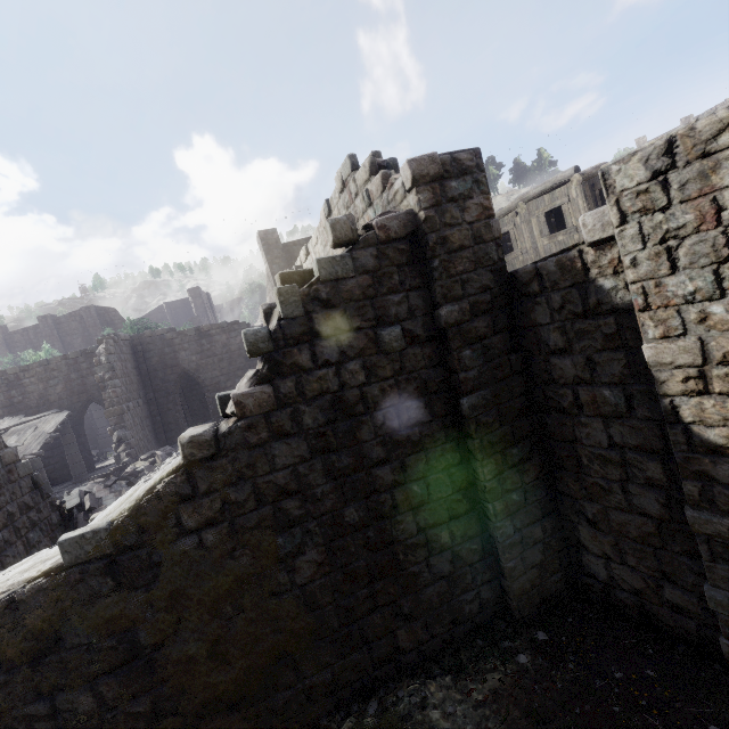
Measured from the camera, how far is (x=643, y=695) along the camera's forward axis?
4.58 m

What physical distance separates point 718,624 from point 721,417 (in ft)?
9.98

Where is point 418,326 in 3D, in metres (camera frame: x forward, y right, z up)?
(5.73, 0.85, 0.60)

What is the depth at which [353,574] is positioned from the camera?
5.40 metres

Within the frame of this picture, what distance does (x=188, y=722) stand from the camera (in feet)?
15.0

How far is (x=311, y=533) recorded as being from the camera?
5.23 meters

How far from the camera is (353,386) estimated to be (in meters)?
5.44

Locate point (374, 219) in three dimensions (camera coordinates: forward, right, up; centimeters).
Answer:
(562, 15, 224)

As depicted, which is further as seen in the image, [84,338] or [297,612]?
[84,338]

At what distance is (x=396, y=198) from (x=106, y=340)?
17941mm

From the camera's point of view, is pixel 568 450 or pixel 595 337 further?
pixel 568 450

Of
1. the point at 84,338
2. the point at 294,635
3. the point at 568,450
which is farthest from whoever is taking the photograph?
the point at 84,338

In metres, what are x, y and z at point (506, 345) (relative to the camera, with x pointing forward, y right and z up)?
(5.86, 2.28, 0.30)

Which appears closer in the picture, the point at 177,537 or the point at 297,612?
the point at 177,537

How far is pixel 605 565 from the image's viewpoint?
18.9 feet

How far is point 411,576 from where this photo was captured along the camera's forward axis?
18.7 feet

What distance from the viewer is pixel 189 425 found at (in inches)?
1219

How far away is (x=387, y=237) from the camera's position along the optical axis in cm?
550

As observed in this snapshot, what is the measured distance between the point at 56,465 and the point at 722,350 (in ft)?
90.0

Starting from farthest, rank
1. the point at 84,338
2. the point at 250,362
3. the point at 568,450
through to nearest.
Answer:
the point at 84,338 > the point at 250,362 > the point at 568,450

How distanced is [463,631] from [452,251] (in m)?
6.10

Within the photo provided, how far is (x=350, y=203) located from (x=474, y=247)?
12.8 ft

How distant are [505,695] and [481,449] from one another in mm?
3265
